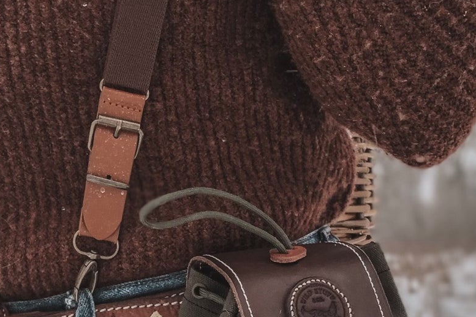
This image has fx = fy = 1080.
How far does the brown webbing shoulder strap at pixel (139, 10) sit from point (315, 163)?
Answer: Around 14.7 cm.
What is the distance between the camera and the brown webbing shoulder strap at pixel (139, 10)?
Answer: I'd estimate 62.0 cm.
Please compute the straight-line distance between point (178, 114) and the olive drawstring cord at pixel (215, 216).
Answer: Just about 7.7 cm.
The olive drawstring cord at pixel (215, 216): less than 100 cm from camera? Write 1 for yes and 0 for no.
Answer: 1
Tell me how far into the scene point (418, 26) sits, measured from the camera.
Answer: Its depth is about 60.6 cm.
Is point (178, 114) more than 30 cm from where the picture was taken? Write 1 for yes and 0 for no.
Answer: 1
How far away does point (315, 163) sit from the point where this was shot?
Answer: Looks like 67.9 cm.
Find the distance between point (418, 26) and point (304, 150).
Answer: Roughly 11.0 cm.
